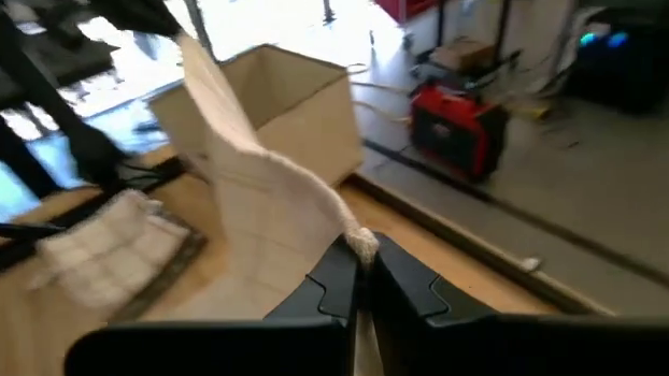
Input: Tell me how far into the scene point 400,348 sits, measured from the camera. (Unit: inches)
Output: approximately 2.8 in
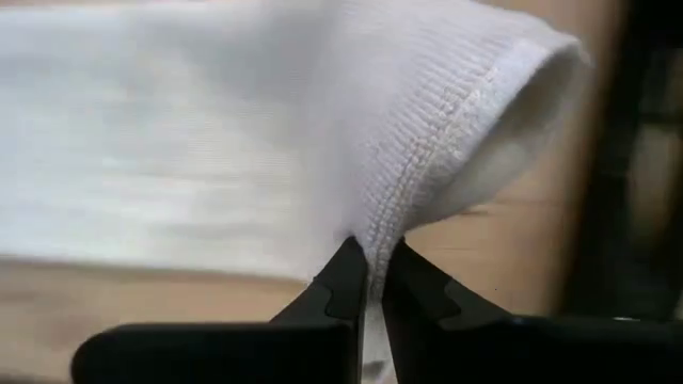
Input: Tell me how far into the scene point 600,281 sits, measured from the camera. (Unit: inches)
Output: approximately 8.9 in
